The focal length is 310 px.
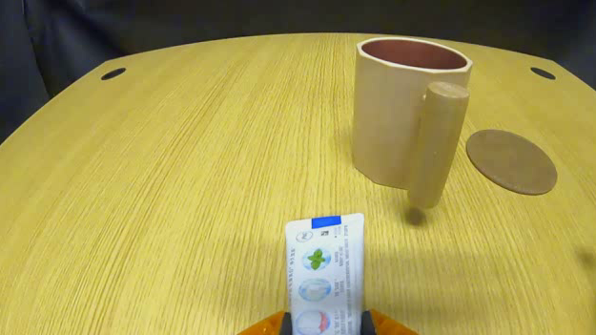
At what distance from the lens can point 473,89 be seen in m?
0.344

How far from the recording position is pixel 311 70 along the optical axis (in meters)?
0.402

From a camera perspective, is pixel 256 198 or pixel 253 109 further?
pixel 253 109

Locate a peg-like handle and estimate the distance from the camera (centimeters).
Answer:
(440,146), 15.1 centimeters

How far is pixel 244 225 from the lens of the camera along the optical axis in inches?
7.70

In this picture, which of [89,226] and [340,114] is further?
[340,114]

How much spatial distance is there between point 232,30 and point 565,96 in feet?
2.108

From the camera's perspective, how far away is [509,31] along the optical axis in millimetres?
468

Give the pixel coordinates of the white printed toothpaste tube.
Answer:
(324,303)

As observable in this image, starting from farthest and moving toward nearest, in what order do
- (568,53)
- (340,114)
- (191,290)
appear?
1. (568,53)
2. (340,114)
3. (191,290)

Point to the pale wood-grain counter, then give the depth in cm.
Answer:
(133, 209), 21.1 cm

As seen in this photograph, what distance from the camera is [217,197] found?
0.218 m

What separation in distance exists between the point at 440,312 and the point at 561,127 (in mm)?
331

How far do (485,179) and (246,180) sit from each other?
0.193 m

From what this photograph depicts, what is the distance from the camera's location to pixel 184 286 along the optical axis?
160 millimetres

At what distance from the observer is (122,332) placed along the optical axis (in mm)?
132

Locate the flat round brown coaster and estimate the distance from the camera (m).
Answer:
[511,162], 0.229 m

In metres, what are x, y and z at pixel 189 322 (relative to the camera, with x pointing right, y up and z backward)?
(-0.063, -0.094, -0.141)

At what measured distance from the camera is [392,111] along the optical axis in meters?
0.179

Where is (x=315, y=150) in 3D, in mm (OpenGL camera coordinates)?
(14, 17, -256)

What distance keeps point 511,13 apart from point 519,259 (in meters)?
0.593
